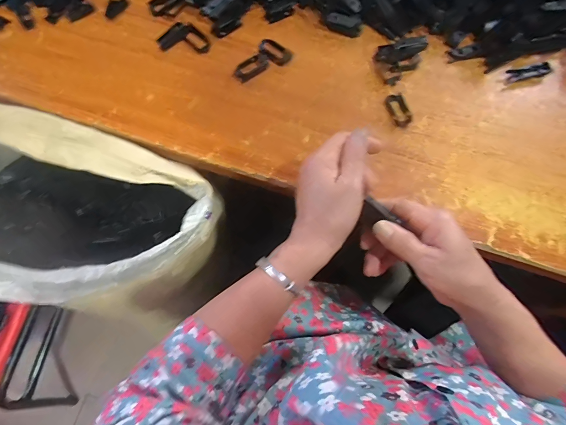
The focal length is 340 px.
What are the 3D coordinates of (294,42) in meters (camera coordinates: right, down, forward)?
(0.015, -0.243, 0.488)

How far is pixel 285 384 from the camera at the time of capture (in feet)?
1.092

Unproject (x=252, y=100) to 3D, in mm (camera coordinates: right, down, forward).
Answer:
(-42, -152, 461)

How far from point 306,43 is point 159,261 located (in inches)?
14.11

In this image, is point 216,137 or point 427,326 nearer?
point 216,137

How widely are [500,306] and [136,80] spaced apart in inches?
19.55

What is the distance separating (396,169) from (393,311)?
0.214 metres

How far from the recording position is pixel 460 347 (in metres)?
0.476

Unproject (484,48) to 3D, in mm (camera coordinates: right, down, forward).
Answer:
(289, -236, 500)

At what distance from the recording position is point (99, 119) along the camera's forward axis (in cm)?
44.2

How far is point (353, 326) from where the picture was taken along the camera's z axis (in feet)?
1.487

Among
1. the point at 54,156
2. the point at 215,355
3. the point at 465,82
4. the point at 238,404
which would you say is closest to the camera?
the point at 215,355

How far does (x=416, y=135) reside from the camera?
463mm

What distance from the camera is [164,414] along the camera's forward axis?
0.233 m

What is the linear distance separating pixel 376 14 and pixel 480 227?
1.067ft

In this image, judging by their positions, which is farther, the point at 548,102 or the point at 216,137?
the point at 548,102

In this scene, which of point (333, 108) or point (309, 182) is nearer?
point (309, 182)

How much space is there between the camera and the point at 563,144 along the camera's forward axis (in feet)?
1.575

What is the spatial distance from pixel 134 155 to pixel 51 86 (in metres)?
0.161

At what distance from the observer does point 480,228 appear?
43.6 centimetres

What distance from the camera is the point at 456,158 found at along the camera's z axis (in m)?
0.459

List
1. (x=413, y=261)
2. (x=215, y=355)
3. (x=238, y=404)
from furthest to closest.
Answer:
(x=238, y=404) > (x=413, y=261) > (x=215, y=355)

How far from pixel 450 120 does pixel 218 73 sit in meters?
0.325
